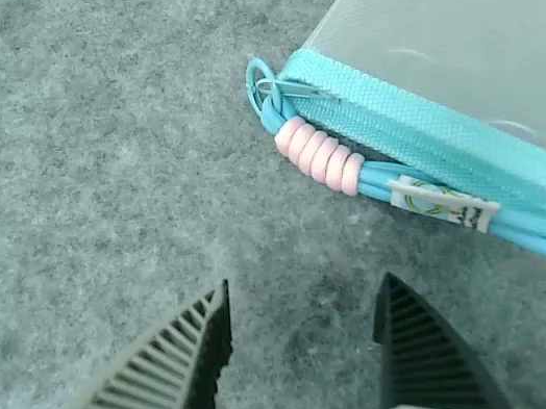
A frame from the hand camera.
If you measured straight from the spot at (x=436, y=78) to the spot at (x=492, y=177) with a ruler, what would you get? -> Straight line: 0.053 metres.
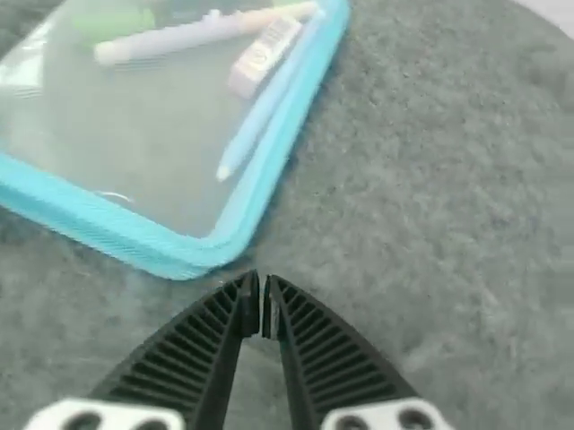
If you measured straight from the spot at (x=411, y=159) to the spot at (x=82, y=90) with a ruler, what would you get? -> Straight line: 0.177 metres.
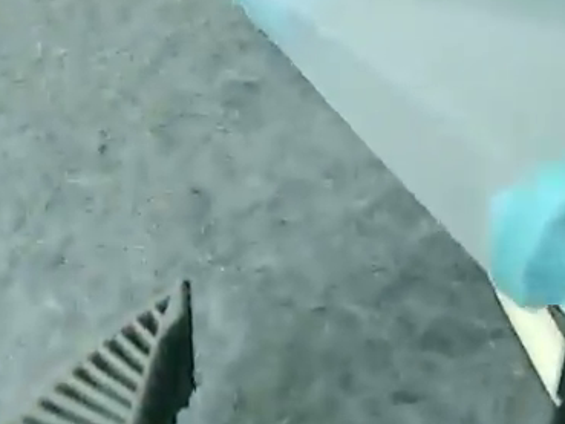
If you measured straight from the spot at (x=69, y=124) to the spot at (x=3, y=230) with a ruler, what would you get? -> Straight line: 0.056 metres.
